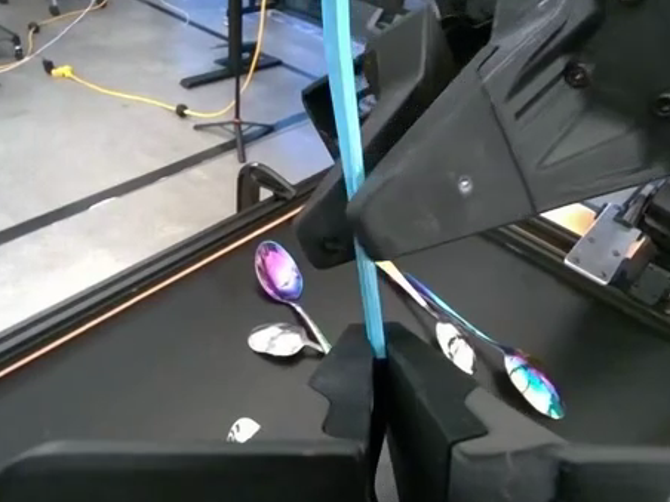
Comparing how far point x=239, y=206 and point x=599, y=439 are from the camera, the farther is point x=239, y=206.
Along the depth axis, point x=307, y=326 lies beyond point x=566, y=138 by 0.340 metres.
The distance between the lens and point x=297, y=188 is 0.572 metres.
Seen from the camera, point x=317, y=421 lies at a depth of 0.063 metres.
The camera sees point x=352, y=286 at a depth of 0.485 metres.
